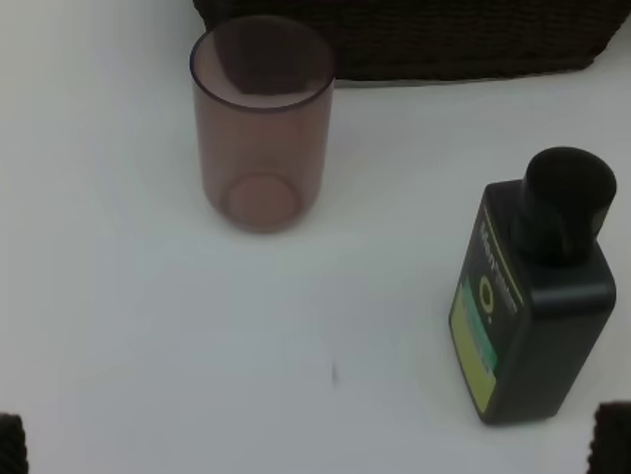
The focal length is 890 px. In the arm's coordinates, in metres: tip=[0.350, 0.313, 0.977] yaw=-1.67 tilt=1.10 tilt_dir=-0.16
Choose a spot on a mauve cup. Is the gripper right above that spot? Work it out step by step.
Mauve cup: at (264, 69)
Going straight down, the gripper lands: below the image
Error right in the image: about 0.009 m
Error up in the image: about 0.280 m
Image right, in the arm's axes = (cos(yaw), sin(yaw)) = (cos(-1.67), sin(-1.67)) = (-0.099, -0.995)
Image up, in the arm's axes = (-sin(yaw), cos(yaw)) = (0.995, -0.099)
Move = error right * image right + error up * image up = 0.009 * (-0.099, -0.995) + 0.280 * (0.995, -0.099) = (0.278, -0.037) m
Target = tip + move = (0.350, 0.313) + (0.278, -0.037) = (0.628, 0.276) m
Distance to move = sqrt(0.278^2 + (-0.037)^2) = 0.280 m
Lined up (within 0.02 m)? 0.280 >= 0.02, so no
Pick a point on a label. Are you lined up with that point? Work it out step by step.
Label: at (489, 301)
Going straight down, the gripper lands: below the image
Error right in the image: about 0.104 m
Error up in the image: about 0.156 m
Image right, in the arm's axes = (cos(yaw), sin(yaw)) = (cos(-1.67), sin(-1.67)) = (-0.099, -0.995)
Image up, in the arm's axes = (-sin(yaw), cos(yaw)) = (0.995, -0.099)
Move = error right * image right + error up * image up = 0.104 * (-0.099, -0.995) + 0.156 * (0.995, -0.099) = (0.145, -0.119) m
Target = tip + move = (0.350, 0.313) + (0.145, -0.119) = (0.495, 0.194) m
Distance to move = sqrt(0.145^2 + (-0.119)^2) = 0.188 m
Lined up (within 0.02 m)? 0.188 >= 0.02, so no
